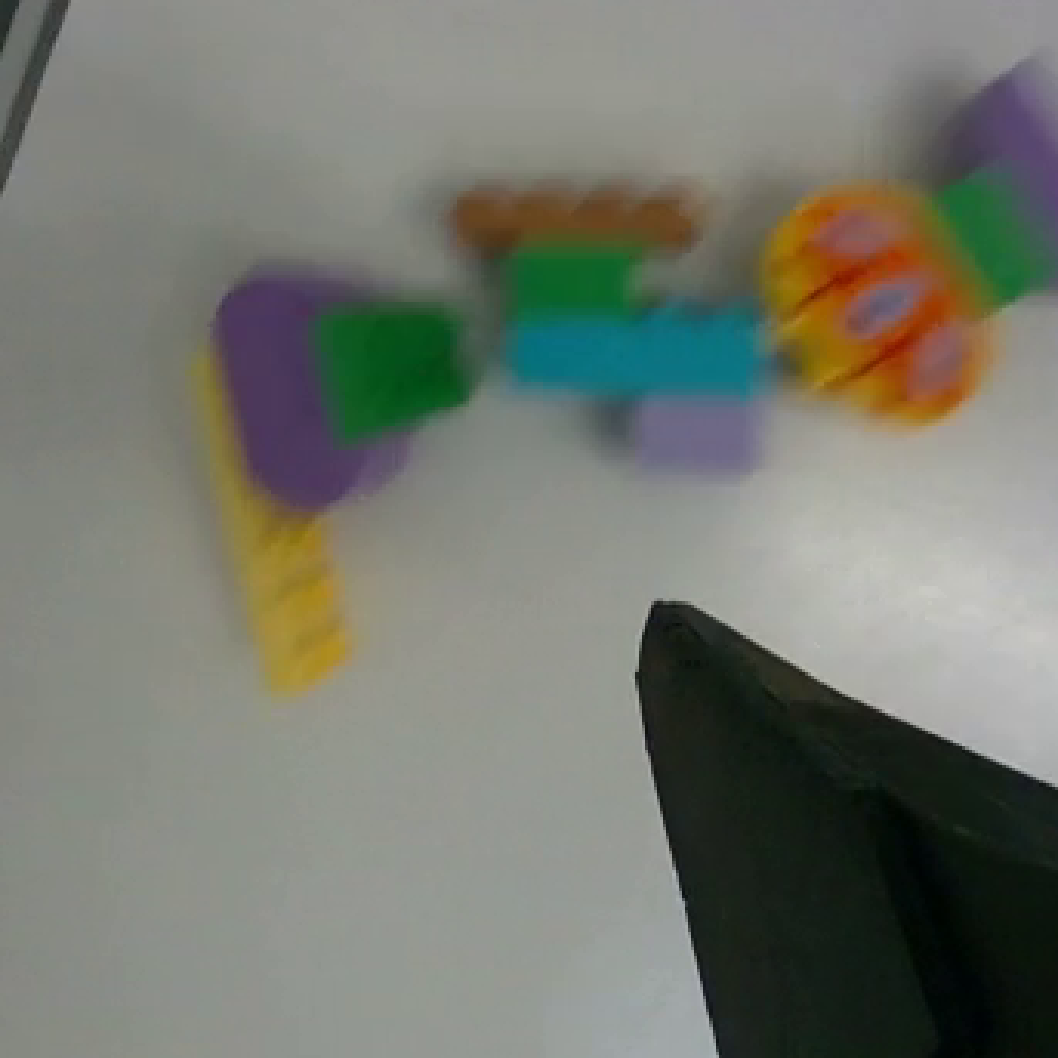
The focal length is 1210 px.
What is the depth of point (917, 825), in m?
0.078
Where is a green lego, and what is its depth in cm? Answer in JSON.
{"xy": [390, 359], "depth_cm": 32.2}
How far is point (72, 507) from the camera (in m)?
0.368
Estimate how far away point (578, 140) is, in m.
0.339
